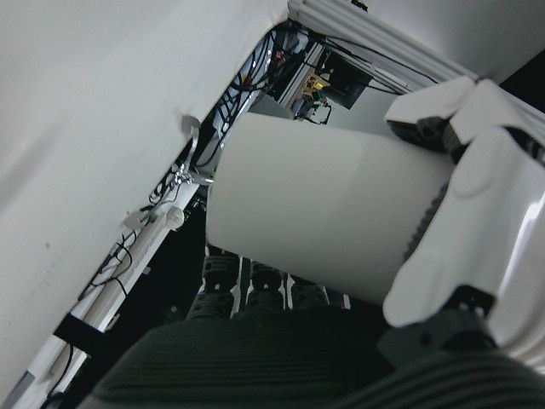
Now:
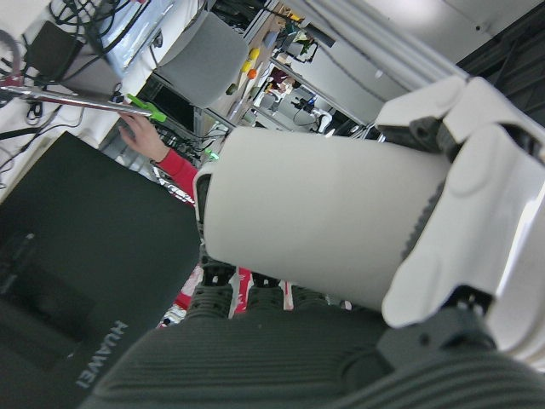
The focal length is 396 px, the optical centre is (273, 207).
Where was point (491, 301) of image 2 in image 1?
on the gripper
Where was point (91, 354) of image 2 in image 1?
out of view
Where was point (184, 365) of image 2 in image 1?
on the gripper
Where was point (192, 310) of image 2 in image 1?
on the gripper
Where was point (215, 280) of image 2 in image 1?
on the gripper
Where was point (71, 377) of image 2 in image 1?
out of view
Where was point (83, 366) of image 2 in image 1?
out of view
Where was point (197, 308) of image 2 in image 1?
on the gripper
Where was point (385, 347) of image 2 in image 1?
on the gripper
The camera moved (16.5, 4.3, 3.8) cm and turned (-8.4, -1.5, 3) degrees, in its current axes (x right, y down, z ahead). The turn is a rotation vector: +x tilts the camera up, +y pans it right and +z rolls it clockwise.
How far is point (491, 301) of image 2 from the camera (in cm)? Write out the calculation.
Match in image 1: it moves with the camera, so can't triangulate
Depth ≈ 8.2 cm
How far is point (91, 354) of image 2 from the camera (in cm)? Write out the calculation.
Match in image 1: out of view, so can't triangulate
Depth ≈ 58.9 cm
